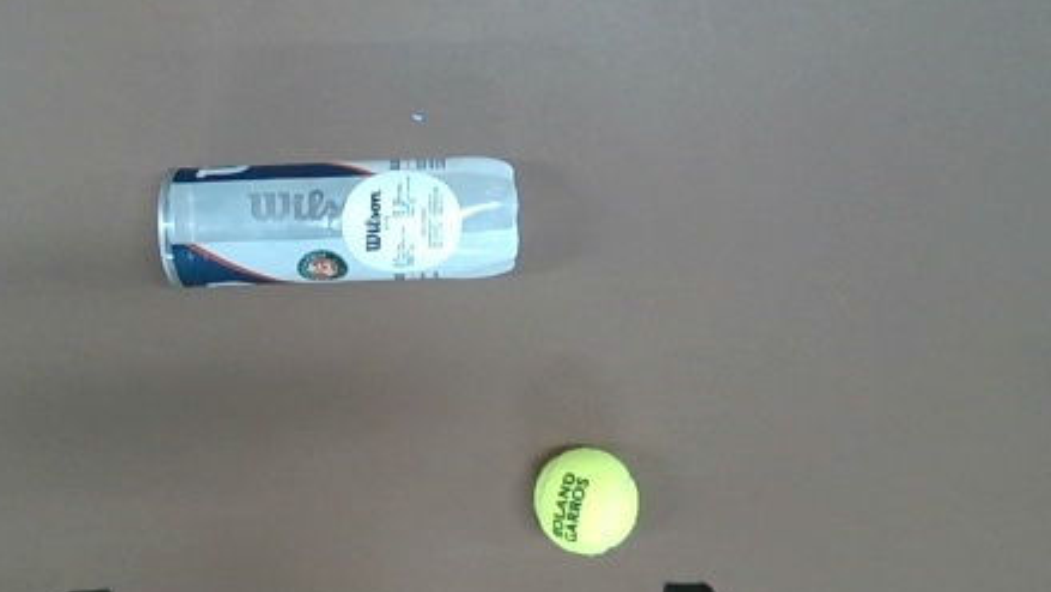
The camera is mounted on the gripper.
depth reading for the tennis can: 54 cm
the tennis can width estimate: 7 cm
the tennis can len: 21 cm
